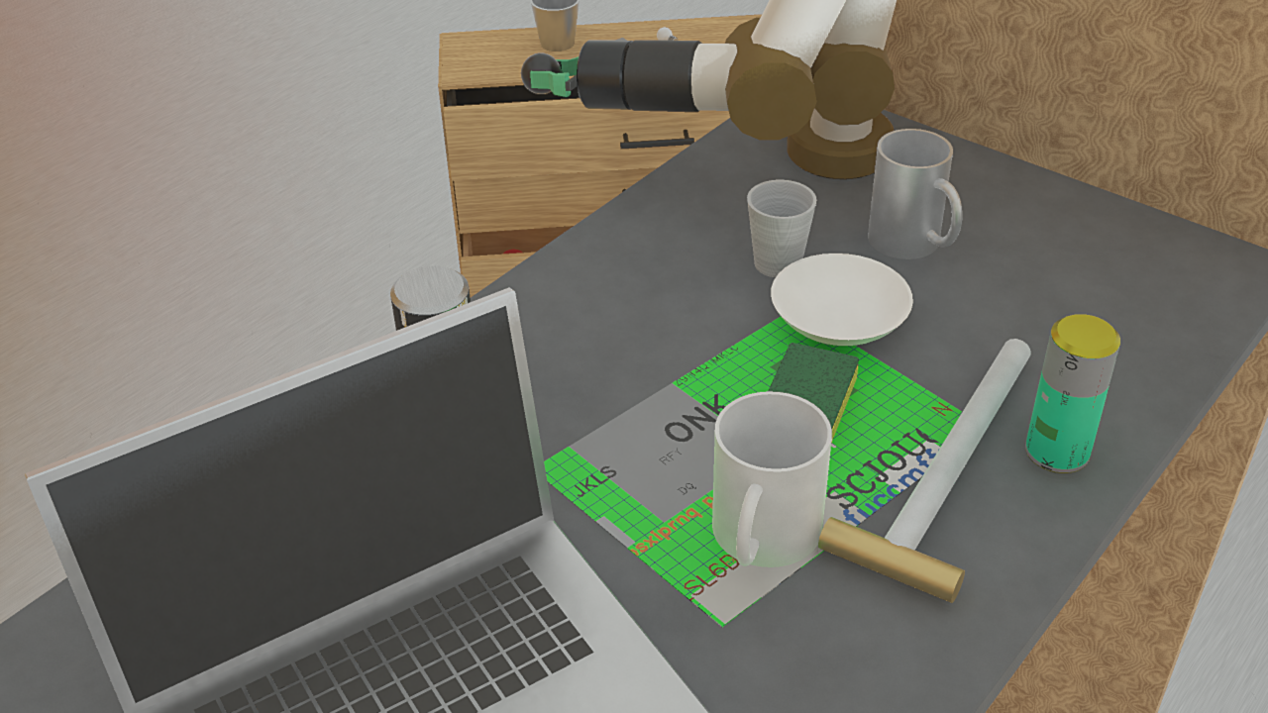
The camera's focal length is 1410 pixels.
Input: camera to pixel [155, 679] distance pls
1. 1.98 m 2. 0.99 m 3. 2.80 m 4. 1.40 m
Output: 2. 0.99 m
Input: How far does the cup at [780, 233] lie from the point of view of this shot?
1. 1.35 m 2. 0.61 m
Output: 1. 1.35 m
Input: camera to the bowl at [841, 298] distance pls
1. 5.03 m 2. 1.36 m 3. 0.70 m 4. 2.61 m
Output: 2. 1.36 m
